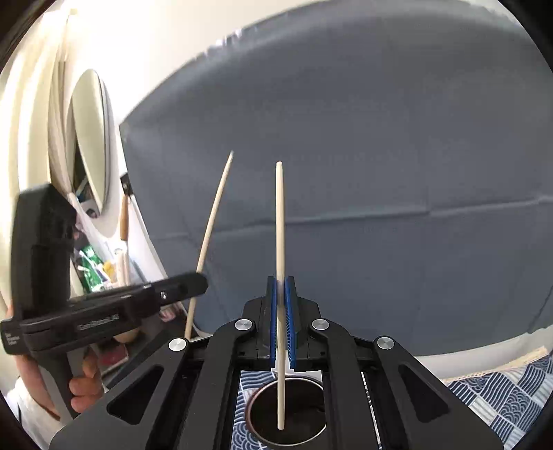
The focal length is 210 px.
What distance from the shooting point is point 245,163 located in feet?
0.948

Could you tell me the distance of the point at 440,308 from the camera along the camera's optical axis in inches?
9.61

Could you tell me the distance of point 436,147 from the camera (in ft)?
0.589

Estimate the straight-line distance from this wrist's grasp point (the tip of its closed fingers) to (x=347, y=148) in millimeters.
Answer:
186

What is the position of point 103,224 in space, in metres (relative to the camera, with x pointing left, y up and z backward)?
(0.642, 0.023, -0.604)

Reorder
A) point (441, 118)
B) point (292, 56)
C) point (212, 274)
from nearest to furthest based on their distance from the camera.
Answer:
point (441, 118), point (292, 56), point (212, 274)

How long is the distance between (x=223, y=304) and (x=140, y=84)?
53.6cm

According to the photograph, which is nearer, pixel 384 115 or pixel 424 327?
pixel 384 115

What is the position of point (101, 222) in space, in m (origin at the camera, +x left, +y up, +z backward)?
(0.660, 0.032, -0.608)

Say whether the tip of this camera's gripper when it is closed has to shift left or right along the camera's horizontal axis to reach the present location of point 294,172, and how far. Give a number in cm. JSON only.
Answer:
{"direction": "right", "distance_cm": 2.3}

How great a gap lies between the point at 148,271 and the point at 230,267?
372 millimetres

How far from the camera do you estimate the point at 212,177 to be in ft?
1.057

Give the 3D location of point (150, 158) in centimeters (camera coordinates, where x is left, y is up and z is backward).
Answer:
(26.0, 15.0, -37.1)

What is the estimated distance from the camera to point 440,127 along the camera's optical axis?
16.8cm

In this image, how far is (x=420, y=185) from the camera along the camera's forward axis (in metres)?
0.205

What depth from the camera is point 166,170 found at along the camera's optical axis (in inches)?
14.22

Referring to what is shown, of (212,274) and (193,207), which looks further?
(212,274)

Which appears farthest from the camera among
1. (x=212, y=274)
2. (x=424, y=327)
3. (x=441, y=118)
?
(x=212, y=274)

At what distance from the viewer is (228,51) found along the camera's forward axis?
224 millimetres

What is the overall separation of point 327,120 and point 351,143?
40mm

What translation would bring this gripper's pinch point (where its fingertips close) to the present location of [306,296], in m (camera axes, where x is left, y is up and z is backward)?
(-0.049, -0.073, -0.209)

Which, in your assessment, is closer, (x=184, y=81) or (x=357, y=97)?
(x=357, y=97)

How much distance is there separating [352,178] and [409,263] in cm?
13.9

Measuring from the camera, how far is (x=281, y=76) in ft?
0.716

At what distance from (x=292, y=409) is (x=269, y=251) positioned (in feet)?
0.794

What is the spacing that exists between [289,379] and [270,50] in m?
0.427

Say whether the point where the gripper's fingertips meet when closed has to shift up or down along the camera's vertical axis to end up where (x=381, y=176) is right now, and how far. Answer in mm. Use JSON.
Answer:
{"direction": "up", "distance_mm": 100}
